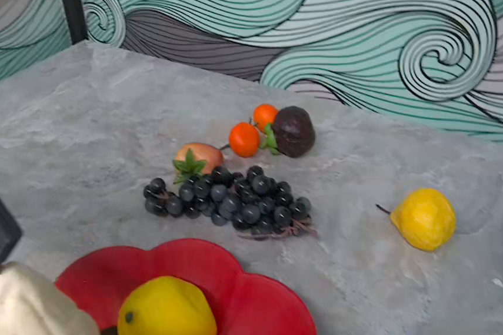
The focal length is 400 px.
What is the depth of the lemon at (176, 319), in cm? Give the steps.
Physical span ≈ 6.8 cm
Opposite edges: (117, 326), (213, 316)
Span in the image = √((213 − 117)² + (326 − 316)²) = 97 px
Distance = focal length × physical span ÷ span in the image = 400 × 6.8 ÷ 97 = 28.0 cm
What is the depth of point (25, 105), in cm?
66.4
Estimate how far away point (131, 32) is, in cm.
84.3
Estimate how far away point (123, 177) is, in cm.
51.3
